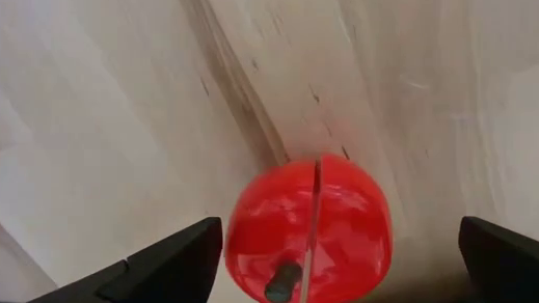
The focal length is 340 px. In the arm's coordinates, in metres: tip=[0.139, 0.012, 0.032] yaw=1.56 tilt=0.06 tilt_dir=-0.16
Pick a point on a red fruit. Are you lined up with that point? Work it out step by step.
Red fruit: pixel (308, 232)
Going straight down, the gripper lands at: (346, 230)
Offset right in the picture ≈ -0.012 m
Offset up in the picture ≈ 0.002 m
Picture right, in the arm's axes = (cos(yaw), sin(yaw)) = (cos(1.56), sin(1.56)) = (0.011, 1.000)
Picture up, in the arm's axes = (-sin(yaw), cos(yaw)) = (-1.000, 0.011)
Move = offset right * picture right + offset up * picture up = -0.012 * (0.011, 1.000) + 0.002 * (-1.000, 0.011) = (-0.002, -0.012) m
Target = tip + move = (0.139, 0.012) + (-0.002, -0.012) = (0.137, 0.000) m
Distance to move = sqrt((-0.002)^2 + (-0.012)^2) = 0.012 m
Lined up (within 0.02 m)? 0.012 < 0.02, so yes
